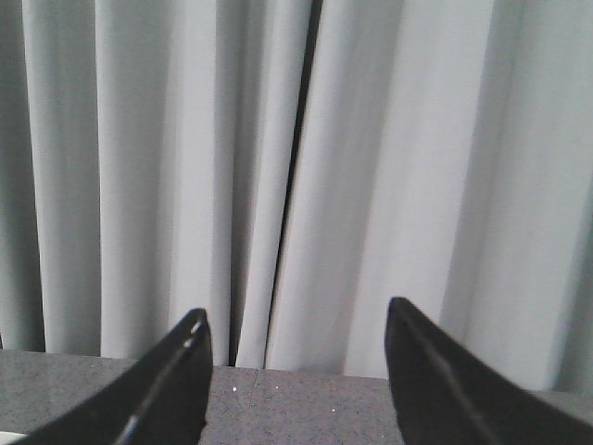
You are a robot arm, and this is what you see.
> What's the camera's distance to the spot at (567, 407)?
Approximately 24.2 inches.
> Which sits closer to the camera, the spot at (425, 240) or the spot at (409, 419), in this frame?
The spot at (409, 419).
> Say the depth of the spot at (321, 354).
Approximately 26.9 inches.
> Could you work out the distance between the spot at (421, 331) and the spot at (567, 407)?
Approximately 26.3 inches.
